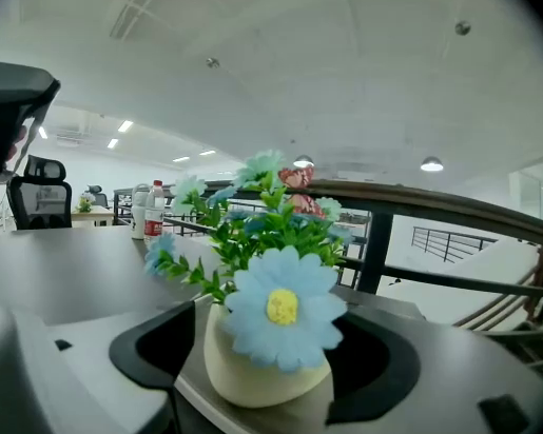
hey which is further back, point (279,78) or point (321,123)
Point (321,123) is deeper.
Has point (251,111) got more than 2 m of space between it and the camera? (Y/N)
Y
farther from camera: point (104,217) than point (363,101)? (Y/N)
N
